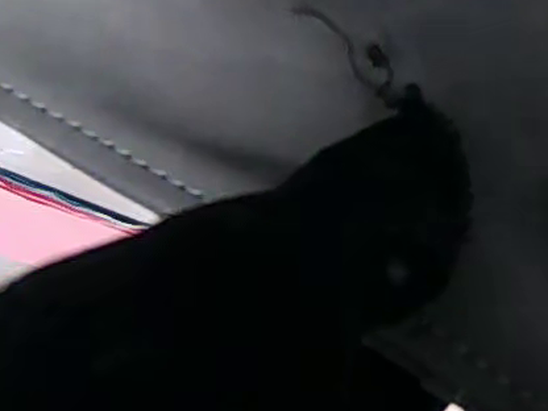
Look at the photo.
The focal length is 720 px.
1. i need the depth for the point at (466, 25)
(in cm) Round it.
8
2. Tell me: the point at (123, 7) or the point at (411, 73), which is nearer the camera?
point at (411, 73)
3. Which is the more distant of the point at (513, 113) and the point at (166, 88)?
point at (166, 88)
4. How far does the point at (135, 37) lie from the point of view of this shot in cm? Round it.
12
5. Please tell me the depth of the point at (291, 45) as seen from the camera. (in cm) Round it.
10
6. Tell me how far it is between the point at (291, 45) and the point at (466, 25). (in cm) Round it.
3
